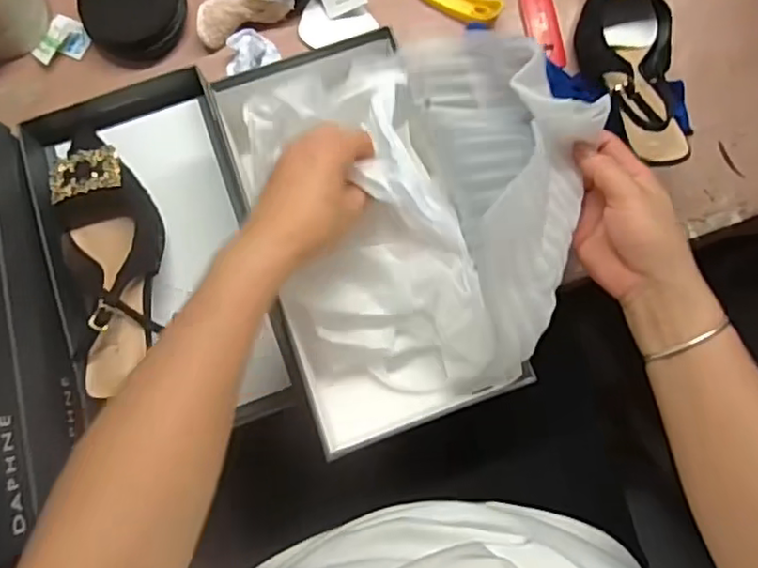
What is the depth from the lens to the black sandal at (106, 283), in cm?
51.3
